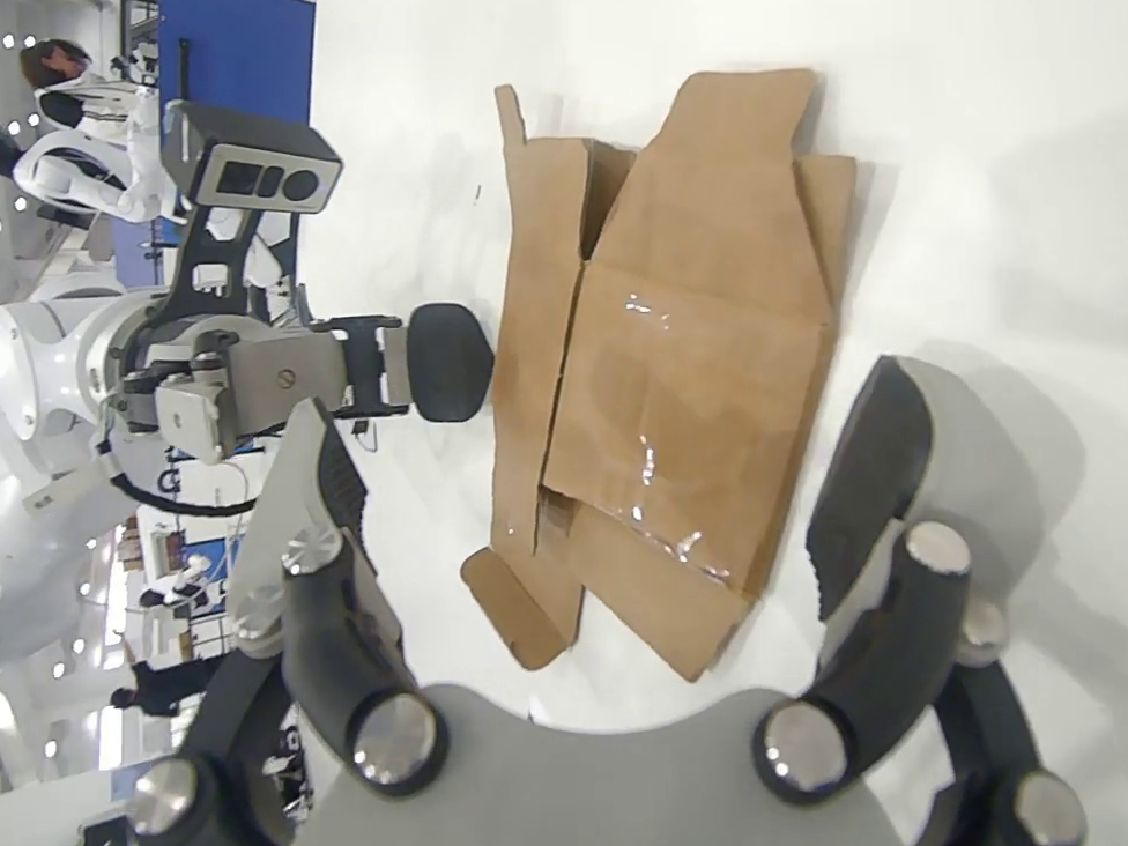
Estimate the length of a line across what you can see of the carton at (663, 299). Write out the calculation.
Actual size ≈ 16.1 cm
Edges: (641, 636), (678, 94)
Size in pixels = √((678 - 641)² + (636 - 94)²) = 543 px
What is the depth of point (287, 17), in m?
1.222
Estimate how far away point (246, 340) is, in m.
0.230
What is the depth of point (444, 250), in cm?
31.3
